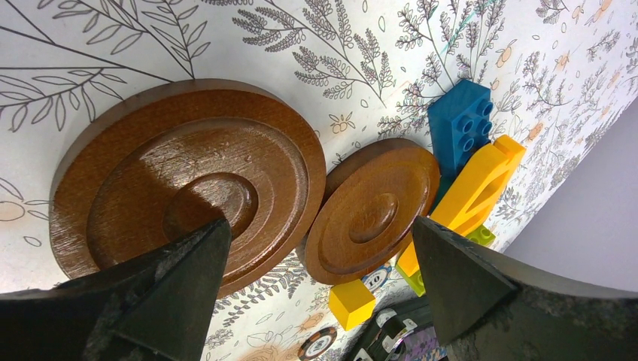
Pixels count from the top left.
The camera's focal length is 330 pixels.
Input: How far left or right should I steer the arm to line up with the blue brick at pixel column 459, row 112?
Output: 3.1 inches to the right.
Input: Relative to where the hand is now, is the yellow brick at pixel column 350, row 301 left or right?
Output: Right.
